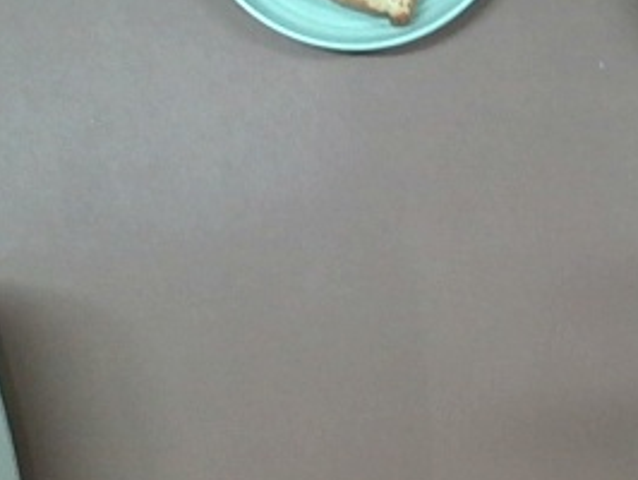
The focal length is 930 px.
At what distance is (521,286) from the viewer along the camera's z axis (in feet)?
1.92

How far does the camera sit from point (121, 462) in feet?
2.05

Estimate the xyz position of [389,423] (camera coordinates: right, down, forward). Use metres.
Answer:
(0.046, 0.121, 0.601)

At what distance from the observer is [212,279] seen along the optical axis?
0.61 meters

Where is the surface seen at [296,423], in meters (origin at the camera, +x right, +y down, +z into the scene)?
(-0.015, 0.121, 0.609)

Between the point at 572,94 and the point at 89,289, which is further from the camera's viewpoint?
the point at 89,289

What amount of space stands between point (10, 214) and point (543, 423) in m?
0.37

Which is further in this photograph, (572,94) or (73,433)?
(73,433)

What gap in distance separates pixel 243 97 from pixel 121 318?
0.16m

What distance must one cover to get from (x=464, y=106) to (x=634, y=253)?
5.57 inches

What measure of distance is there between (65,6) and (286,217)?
7.30 inches

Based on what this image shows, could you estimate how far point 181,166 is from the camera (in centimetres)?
60.9

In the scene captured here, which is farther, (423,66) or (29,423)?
(29,423)

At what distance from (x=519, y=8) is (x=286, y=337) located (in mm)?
251

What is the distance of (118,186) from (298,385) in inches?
6.70

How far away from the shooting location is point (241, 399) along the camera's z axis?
0.61m

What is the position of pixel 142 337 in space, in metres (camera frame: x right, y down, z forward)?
(-0.114, 0.065, 0.618)

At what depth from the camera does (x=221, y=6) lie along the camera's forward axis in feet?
1.97

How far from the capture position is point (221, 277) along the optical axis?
24.00 inches

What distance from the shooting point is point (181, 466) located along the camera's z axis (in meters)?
0.62

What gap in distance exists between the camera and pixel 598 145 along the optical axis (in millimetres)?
575
